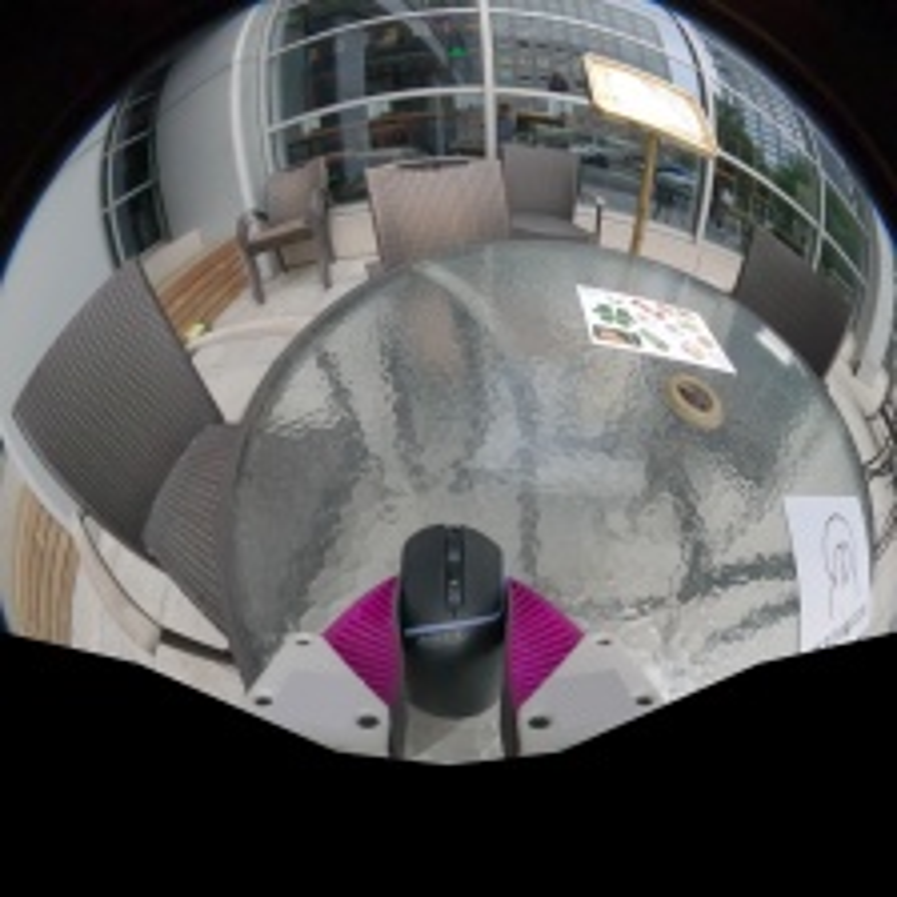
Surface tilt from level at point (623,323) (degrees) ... 0
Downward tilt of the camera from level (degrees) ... 52
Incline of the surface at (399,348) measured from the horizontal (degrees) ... 0
